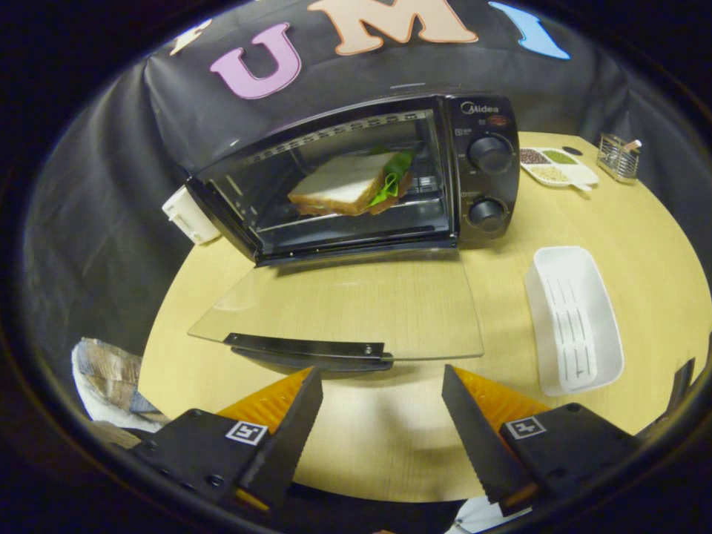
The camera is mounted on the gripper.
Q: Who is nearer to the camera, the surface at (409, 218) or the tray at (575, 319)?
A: The tray at (575, 319).
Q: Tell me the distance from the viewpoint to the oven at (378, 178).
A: ~22.9 centimeters.
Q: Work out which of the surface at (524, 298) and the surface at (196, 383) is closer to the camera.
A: The surface at (524, 298).
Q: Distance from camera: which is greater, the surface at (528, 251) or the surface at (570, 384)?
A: The surface at (528, 251).
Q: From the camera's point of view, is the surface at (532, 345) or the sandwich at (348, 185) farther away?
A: The sandwich at (348, 185).
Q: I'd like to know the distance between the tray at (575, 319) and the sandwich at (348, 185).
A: ~27.1 centimeters.
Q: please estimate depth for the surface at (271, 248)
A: ~32.3 centimeters.
